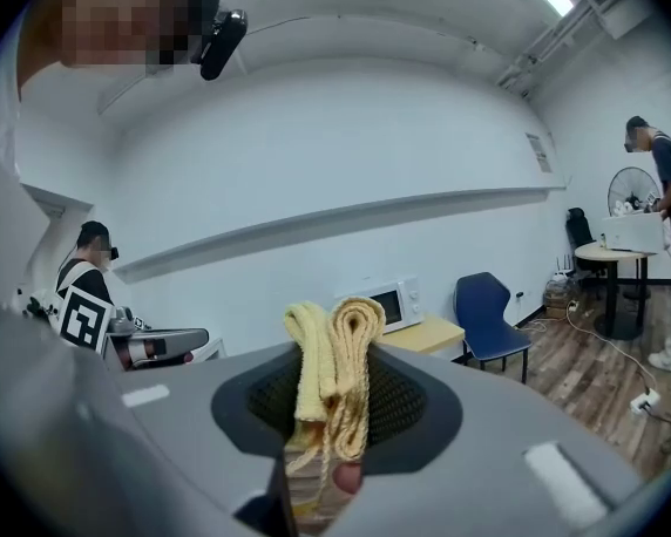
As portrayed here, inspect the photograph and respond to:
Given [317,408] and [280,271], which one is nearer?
[317,408]

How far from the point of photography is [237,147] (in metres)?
1.050

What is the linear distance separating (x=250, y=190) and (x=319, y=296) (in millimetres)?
883

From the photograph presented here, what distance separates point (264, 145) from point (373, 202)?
0.890 m

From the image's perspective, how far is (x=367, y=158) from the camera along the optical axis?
111.1cm

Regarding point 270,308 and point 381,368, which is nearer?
point 381,368

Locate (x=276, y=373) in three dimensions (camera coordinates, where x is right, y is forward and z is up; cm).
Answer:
(-2.7, 7.3, -4.8)

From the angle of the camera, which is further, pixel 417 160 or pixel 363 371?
pixel 417 160

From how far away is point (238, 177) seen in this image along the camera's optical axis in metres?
1.063

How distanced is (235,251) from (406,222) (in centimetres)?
134.1

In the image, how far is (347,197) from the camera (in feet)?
3.647

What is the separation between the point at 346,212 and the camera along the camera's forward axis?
127.1 cm

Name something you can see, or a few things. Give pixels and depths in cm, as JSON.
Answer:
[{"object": "cloth", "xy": [339, 344], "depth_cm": 9.1}, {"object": "microwave", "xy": [400, 306], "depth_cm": 85.5}, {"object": "blue chair", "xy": [485, 308], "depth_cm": 106.8}]

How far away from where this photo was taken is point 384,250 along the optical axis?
1.288m

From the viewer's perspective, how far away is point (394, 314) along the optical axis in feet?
2.821

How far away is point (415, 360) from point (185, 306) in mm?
1755

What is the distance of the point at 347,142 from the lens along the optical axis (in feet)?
3.611

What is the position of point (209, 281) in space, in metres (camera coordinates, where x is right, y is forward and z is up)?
(-0.995, 1.239, -0.117)
